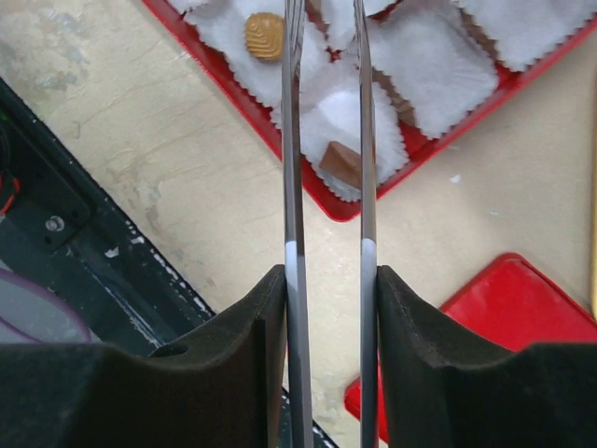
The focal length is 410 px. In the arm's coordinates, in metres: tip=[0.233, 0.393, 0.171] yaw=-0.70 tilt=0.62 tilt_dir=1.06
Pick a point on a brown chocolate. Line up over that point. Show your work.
Brown chocolate: at (341, 162)
Going straight down, the gripper lands at: (361, 195)
Offset right in the picture ≈ -0.013 m
Offset up in the picture ≈ 0.022 m
Picture right, in the arm's axes = (cos(yaw), sin(yaw)) = (cos(-0.70), sin(-0.70)) = (0.765, -0.644)
Picture up, in the arm's axes = (-sin(yaw), cos(yaw)) = (0.644, 0.765)
Move = offset right × picture right + offset up × picture up = -0.013 × (0.765, -0.644) + 0.022 × (0.644, 0.765) = (0.004, 0.025) m
Target = tip + move = (0.233, 0.393) + (0.004, 0.025) = (0.237, 0.418) m
Distance to move = √(0.004² + 0.025²) = 0.025 m
Lined up to begin with (within 0.02 m)? 0.025 ≥ 0.02, so no
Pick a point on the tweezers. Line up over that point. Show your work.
Tweezers: at (368, 352)
Going straight down, the gripper lands at: (361, 195)
Offset right in the picture ≈ 0.016 m
Offset up in the picture ≈ -0.014 m
Picture right, in the arm's axes = (cos(yaw), sin(yaw)) = (cos(-0.70), sin(-0.70)) = (0.765, -0.644)
Picture up, in the arm's axes = (-sin(yaw), cos(yaw)) = (0.644, 0.765)
Move = offset right × picture right + offset up × picture up = 0.016 × (0.765, -0.644) + (-0.014) × (0.644, 0.765) = (0.003, -0.021) m
Target = tip + move = (0.233, 0.393) + (0.003, -0.021) = (0.236, 0.372) m
Distance to move = √(0.003² + (-0.021)²) = 0.021 m
Lined up to begin with (within 0.02 m)? 0.021 ≥ 0.02, so no
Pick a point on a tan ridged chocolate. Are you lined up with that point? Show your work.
Tan ridged chocolate: at (264, 27)
Going straight down, the gripper lands at: (361, 195)
Offset right in the picture ≈ -0.062 m
Offset up in the picture ≈ 0.106 m
Picture right, in the arm's axes = (cos(yaw), sin(yaw)) = (cos(-0.70), sin(-0.70)) = (0.765, -0.644)
Picture up, in the arm's axes = (-sin(yaw), cos(yaw)) = (0.644, 0.765)
Move = offset right × picture right + offset up × picture up = -0.062 × (0.765, -0.644) + 0.106 × (0.644, 0.765) = (0.021, 0.121) m
Target = tip + move = (0.233, 0.393) + (0.021, 0.121) = (0.254, 0.514) m
Distance to move = √(0.021² + 0.121²) = 0.123 m
Lined up (within 0.02 m)? 0.123 ≥ 0.02, so no
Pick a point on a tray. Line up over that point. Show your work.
Tray: at (341, 210)
Going straight down, the gripper lands at: (361, 195)
Offset right in the picture ≈ -0.012 m
Offset up in the picture ≈ -0.009 m
Picture right, in the arm's axes = (cos(yaw), sin(yaw)) = (cos(-0.70), sin(-0.70)) = (0.765, -0.644)
Picture up, in the arm's axes = (-sin(yaw), cos(yaw)) = (0.644, 0.765)
Move = offset right × picture right + offset up × picture up = -0.012 × (0.765, -0.644) + (-0.009) × (0.644, 0.765) = (-0.015, 0.001) m
Target = tip + move = (0.233, 0.393) + (-0.015, 0.001) = (0.218, 0.394) m
Distance to move = √((-0.015)² + 0.001²) = 0.015 m
Lined up to begin with (within 0.02 m)? 0.015 < 0.02, so yes
